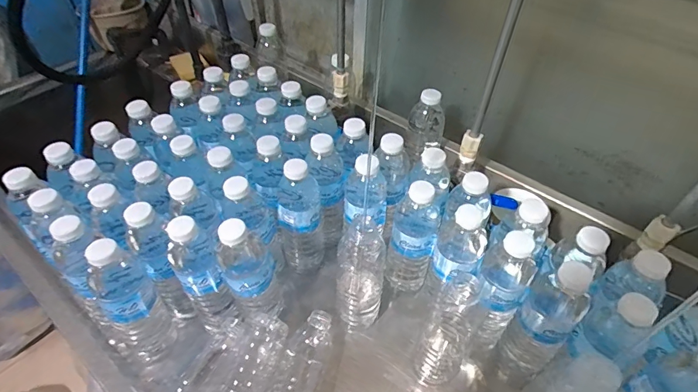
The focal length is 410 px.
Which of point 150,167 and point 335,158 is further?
point 335,158

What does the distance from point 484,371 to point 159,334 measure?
46.0 centimetres

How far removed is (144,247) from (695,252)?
2.644ft

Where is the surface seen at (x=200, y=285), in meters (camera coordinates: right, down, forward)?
(-0.184, 0.112, 0.506)

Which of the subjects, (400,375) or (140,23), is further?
(140,23)

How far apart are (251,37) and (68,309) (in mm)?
763

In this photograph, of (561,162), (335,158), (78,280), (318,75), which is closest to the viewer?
(78,280)

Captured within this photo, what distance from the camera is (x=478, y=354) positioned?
1.892ft

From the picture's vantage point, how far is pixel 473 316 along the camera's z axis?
58.2cm

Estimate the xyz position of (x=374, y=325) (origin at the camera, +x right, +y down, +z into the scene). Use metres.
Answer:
(0.038, 0.192, 0.607)

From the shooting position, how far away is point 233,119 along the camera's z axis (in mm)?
594

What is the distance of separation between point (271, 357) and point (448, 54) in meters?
0.633

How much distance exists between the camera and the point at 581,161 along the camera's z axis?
672 mm

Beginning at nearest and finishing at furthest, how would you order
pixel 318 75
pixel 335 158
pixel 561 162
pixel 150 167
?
1. pixel 150 167
2. pixel 335 158
3. pixel 561 162
4. pixel 318 75

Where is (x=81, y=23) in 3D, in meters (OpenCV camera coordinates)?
(-0.760, -0.490, 1.160)

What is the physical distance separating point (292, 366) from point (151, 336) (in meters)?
0.211

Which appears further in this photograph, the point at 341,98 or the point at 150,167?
the point at 341,98

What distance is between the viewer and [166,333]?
58.0 cm

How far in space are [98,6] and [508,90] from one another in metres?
1.075

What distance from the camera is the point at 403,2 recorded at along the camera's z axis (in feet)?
2.461

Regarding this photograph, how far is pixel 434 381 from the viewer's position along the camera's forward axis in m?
0.545

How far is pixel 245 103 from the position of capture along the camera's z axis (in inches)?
27.02

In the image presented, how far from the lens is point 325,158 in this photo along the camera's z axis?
0.586 m
